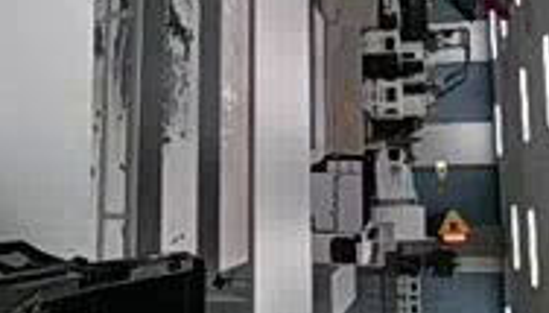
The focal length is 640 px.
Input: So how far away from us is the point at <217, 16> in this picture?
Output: The depth is 3.35 m.
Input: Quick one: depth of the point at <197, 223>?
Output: About 3.03 m.
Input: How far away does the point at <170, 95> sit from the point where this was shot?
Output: Looks like 2.73 m.
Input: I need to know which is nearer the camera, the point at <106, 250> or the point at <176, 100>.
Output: Looks like the point at <106, 250>.
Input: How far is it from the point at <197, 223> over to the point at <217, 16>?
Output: It comes to 1.11 m.
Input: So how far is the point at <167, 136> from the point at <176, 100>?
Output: roughly 0.19 m
